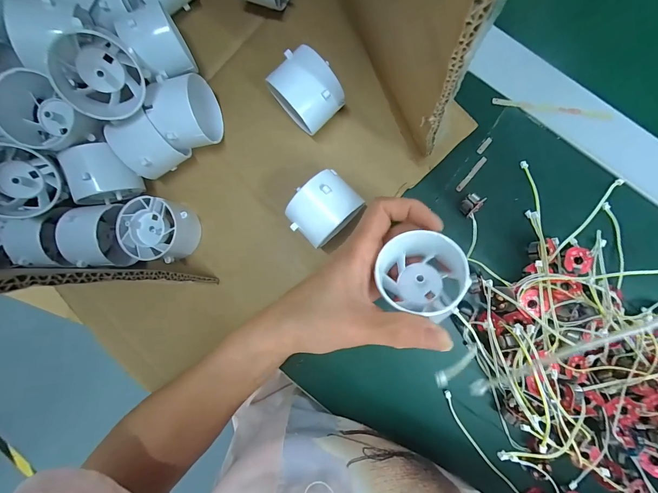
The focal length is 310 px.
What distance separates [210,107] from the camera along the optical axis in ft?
0.801

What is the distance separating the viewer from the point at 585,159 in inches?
9.55

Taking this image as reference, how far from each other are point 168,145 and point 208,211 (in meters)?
0.059

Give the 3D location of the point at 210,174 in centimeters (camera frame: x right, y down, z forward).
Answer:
(-10.1, -6.1, 26.1)

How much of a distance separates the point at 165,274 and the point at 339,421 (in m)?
0.169

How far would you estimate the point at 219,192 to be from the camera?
25.9cm

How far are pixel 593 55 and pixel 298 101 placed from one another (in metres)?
0.446

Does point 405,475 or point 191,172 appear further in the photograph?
point 191,172

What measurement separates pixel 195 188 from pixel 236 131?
60 mm

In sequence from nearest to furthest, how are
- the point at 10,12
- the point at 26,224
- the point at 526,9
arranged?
the point at 10,12 → the point at 26,224 → the point at 526,9

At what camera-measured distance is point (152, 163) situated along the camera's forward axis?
0.229 metres

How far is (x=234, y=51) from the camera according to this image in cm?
25.8

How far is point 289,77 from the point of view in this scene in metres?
0.206

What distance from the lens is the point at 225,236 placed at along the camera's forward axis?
0.258 m

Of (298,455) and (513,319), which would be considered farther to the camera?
(513,319)

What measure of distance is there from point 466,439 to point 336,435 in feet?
0.395

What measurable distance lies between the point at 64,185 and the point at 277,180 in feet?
0.509

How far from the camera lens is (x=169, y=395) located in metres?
0.225

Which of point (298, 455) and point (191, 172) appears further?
point (191, 172)

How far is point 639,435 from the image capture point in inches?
8.87

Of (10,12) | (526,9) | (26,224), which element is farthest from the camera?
(526,9)

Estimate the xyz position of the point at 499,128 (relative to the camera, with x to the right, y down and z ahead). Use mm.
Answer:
(136, -94, 246)

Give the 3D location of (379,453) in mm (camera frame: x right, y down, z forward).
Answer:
(34, 138, 205)
